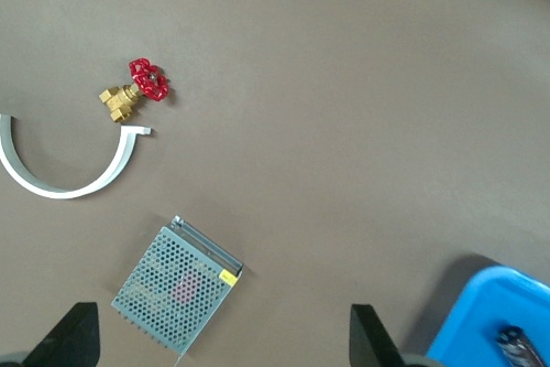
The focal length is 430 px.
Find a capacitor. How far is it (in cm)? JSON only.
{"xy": [524, 355], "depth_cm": 44.6}
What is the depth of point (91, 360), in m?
0.145
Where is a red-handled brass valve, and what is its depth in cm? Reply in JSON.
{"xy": [140, 92], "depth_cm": 46.6}
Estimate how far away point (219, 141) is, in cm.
48.7
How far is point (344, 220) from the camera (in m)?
0.478
